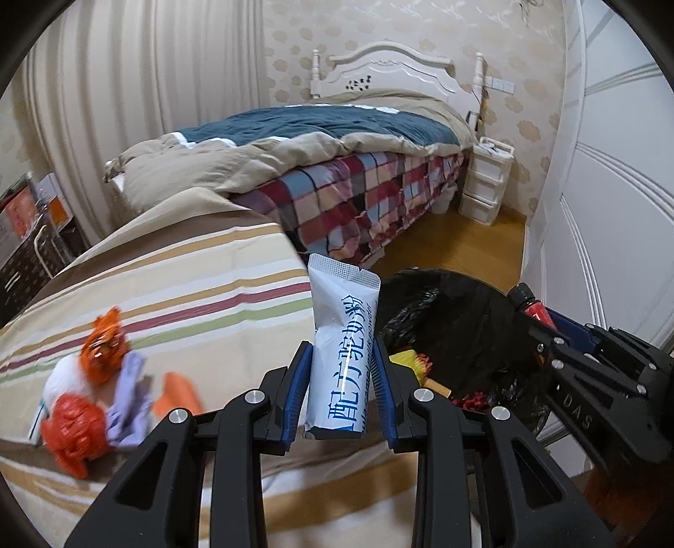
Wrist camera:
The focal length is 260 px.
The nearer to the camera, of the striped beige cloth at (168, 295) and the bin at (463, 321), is the striped beige cloth.
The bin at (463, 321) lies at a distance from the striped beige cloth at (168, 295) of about 0.382 metres.
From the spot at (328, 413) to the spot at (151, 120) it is 2.104 metres.
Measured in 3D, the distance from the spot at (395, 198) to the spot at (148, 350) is 0.864 metres.
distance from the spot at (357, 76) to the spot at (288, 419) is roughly 2.505 metres
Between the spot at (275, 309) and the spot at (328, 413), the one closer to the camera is the spot at (328, 413).
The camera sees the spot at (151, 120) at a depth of 1.187 metres.
